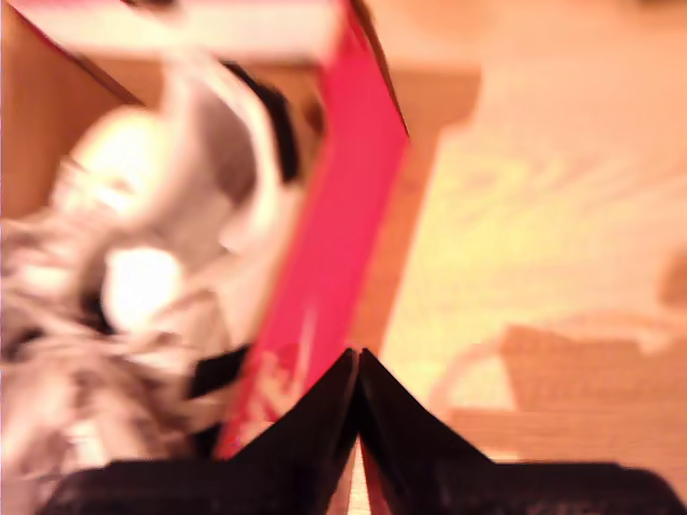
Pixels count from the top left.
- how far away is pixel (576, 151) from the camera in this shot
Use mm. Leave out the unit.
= 250
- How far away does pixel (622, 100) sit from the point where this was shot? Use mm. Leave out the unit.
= 253
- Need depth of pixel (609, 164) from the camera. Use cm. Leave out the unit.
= 24
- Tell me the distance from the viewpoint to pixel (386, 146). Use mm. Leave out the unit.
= 251
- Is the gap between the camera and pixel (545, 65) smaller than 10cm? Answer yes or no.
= No.
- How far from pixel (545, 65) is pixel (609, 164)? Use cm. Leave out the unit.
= 7
